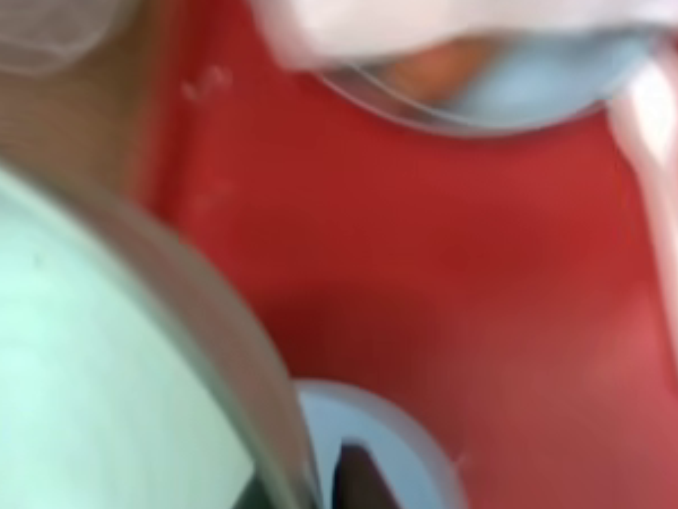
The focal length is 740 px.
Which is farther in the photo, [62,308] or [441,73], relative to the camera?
[441,73]

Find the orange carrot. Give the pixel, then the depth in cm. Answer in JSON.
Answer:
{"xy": [437, 73], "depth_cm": 25.2}

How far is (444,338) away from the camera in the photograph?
0.285 meters

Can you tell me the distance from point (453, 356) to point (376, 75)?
0.110m

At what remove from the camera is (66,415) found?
4.26 inches

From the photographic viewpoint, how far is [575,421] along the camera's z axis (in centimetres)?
30.4

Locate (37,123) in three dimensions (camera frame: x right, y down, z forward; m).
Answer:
(-0.100, -0.044, 0.239)

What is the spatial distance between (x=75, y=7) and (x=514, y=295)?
192 millimetres

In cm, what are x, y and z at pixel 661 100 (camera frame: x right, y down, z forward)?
(13.1, -6.3, 29.8)

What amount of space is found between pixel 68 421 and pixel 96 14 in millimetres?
170

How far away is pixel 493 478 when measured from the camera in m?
0.295

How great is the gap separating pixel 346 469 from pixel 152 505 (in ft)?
0.129

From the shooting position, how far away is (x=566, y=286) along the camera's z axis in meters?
0.299

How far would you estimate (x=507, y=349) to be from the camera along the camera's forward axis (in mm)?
293

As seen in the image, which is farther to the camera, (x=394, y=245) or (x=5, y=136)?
(x=394, y=245)

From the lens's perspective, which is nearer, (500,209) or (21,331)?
(21,331)

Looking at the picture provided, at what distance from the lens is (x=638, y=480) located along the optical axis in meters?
0.316

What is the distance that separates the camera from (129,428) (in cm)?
10.7
